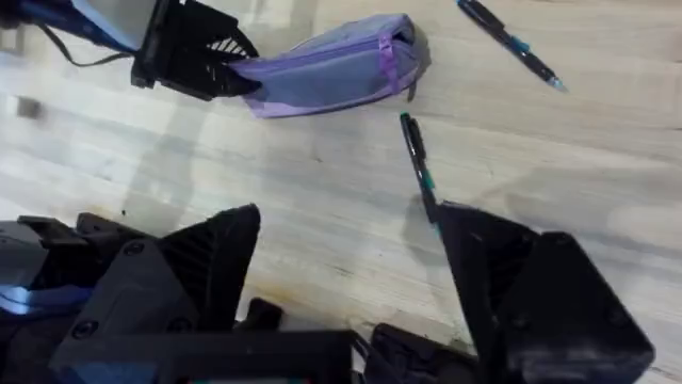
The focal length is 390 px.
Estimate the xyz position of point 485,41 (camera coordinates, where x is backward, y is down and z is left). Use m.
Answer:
(-0.416, -0.155, -0.149)

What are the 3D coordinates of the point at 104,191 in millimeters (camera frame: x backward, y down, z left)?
(-609, 8, 376)

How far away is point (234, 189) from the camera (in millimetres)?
527

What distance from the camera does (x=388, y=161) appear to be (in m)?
0.455

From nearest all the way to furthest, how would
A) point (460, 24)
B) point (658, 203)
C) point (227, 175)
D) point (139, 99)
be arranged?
point (658, 203) < point (460, 24) < point (227, 175) < point (139, 99)

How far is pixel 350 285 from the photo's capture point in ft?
1.553

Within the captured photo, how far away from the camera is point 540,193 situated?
1.313 ft

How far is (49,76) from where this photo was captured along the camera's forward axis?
0.646 metres

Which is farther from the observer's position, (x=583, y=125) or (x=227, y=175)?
(x=227, y=175)

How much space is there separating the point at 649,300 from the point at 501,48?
11.24 inches

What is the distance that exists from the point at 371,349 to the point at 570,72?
36.8cm

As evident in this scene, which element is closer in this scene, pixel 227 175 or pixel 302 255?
pixel 302 255

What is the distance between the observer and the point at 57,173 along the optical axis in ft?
2.113

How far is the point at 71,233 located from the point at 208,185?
17.2 centimetres

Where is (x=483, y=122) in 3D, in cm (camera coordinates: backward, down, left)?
(-41.8, -6.9, -14.7)

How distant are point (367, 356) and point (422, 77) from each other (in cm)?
33.0

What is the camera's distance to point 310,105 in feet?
1.478

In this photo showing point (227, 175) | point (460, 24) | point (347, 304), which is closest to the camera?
point (460, 24)

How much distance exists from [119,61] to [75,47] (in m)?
0.101

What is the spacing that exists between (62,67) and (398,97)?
1.844 ft

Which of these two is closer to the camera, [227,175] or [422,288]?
[422,288]

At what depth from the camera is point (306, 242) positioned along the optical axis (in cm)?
49.2

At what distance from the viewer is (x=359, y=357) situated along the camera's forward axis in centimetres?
46.3
